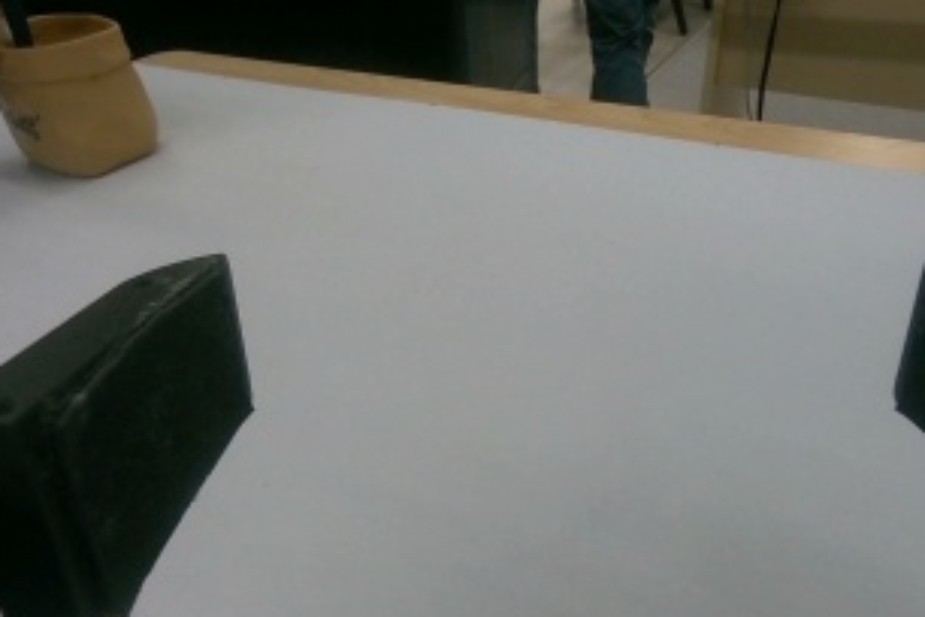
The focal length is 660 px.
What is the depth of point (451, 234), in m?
0.33
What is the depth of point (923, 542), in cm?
17.9
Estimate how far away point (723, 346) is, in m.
0.25
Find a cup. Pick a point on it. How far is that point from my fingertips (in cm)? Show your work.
Where the fingertips would meet: at (577, 331), depth ≈ 11.2 cm
Cup: at (71, 95), depth ≈ 36.7 cm
Forward = object depth − fingertip depth = 36.7 − 11.2 = 25.5 cm
Right of the fingertips ≈ -26.4 cm
Down from the fingertips ≈ -11.8 cm
Total distance = √(forward² + right² + down²) = √(25.5² + (-26.4)² + (-11.8)²) = 38.6 cm
